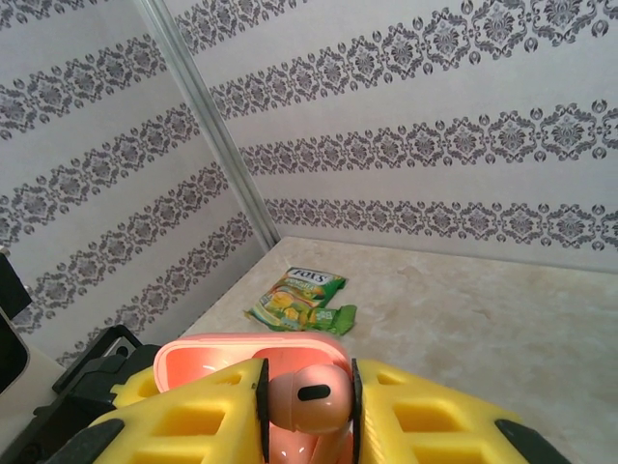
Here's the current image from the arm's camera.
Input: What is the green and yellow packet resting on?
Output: The packet is lying on the beige marbled tabletop.
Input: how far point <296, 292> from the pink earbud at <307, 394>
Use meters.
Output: roughly 0.604 m
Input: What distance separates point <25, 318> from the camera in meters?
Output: roughly 0.610 m
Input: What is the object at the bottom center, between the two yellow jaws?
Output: A pink earbud
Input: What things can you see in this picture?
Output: A yellow gripper holding a pink earbud, a pink container, green and yellow candy packaging, and a table against patterned walls.
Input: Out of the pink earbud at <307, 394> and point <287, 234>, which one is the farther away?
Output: point <287, 234>
